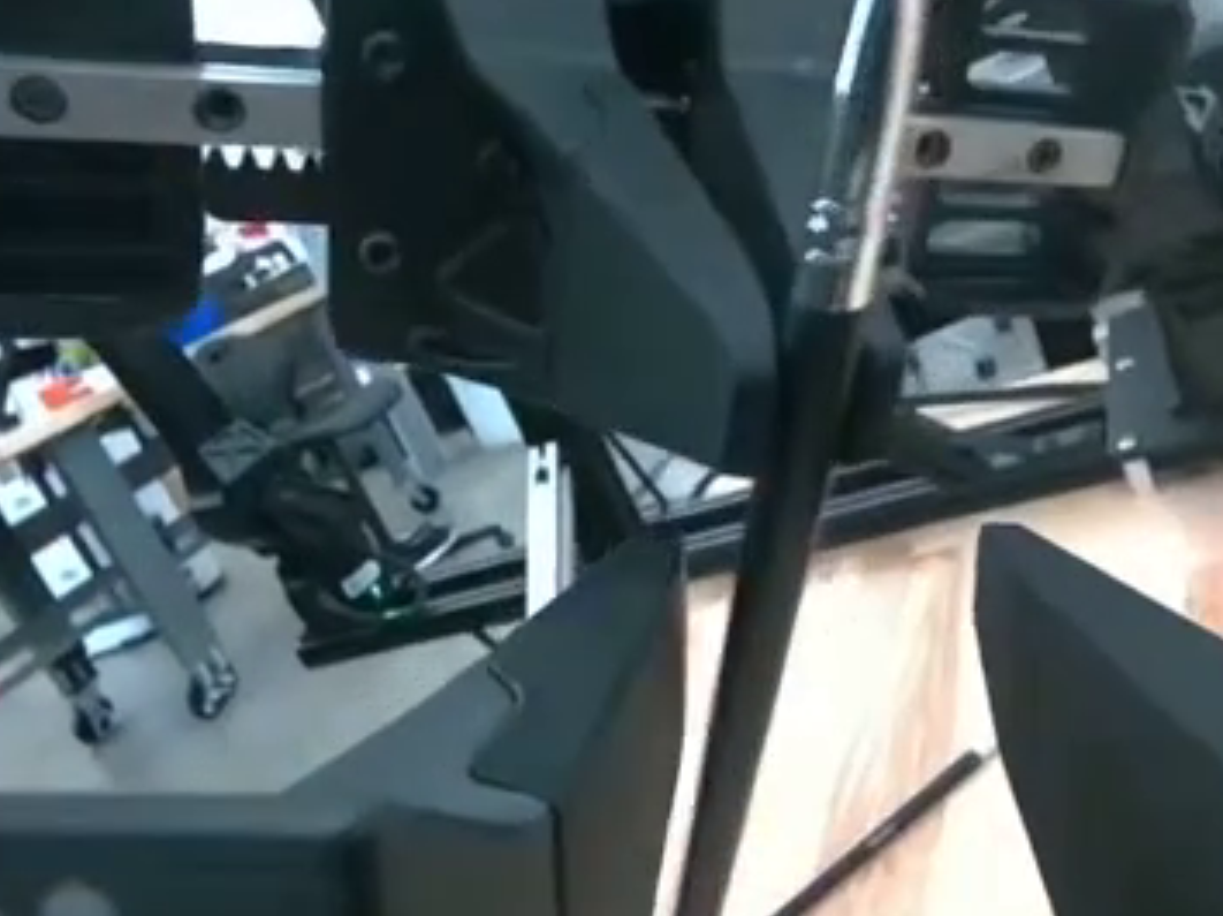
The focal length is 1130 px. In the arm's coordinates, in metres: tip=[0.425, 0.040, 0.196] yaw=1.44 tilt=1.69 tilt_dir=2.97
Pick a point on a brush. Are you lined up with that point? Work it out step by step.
Brush: pixel (792, 433)
Spot straight below the gripper: (831, 558)
Offset right in the picture ≈ 0.000 m
Offset up in the picture ≈ -0.008 m, ignoring height (the point only appears above the landing spot because of the viewpoint)
Picture right, in the arm's axes = (cos(yaw), sin(yaw)) = (cos(1.44), sin(1.44)) = (0.130, 0.991)
Picture up, in the arm's axes = (-sin(yaw), cos(yaw)) = (-0.991, 0.130)
Move = offset right × picture right + offset up × picture up = 0.000 × (0.130, 0.991) + (-0.008) × (-0.991, 0.130) = (0.008, -0.001) m
Target = tip + move = (0.425, 0.040) + (0.008, -0.001) = (0.433, 0.039) m
Distance to move = √(0.008² + (-0.001)²) = 0.008 m
Lined up (within 0.02 m)? 0.008 < 0.02, so yes
